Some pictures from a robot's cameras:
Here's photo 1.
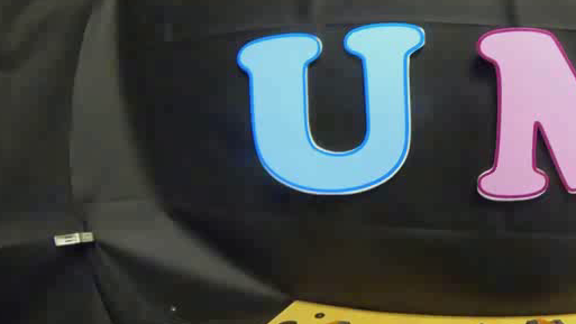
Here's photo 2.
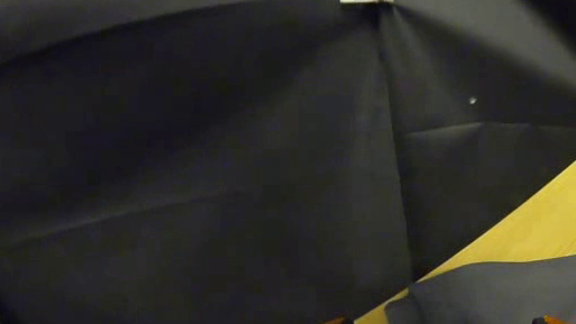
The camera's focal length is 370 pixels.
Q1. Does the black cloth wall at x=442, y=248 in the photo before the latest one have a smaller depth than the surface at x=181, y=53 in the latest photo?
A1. Nope

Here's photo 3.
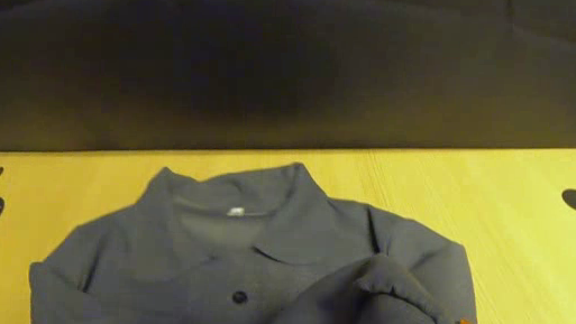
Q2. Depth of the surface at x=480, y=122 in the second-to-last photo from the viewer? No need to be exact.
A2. About 569 millimetres

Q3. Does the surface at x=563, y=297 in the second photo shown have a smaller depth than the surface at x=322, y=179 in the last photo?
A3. Yep

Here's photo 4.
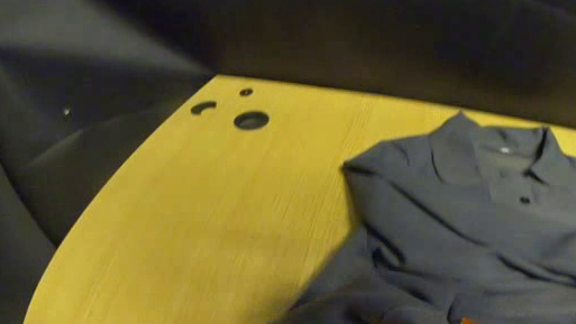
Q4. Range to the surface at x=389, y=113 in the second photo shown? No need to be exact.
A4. About 584 millimetres

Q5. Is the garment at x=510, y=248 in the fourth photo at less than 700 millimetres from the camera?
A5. Yep

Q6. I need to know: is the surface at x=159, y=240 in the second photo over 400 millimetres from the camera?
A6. Yep

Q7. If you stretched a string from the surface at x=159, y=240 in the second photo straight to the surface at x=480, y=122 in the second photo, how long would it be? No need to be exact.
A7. About 595 millimetres

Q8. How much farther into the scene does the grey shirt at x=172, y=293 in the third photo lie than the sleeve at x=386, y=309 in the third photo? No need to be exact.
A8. About 182 millimetres

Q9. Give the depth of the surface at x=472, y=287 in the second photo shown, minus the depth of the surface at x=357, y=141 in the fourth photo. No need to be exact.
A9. -267 millimetres

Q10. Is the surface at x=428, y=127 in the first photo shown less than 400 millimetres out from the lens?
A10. Nope

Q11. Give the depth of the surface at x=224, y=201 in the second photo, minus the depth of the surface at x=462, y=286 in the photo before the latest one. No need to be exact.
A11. 288 millimetres

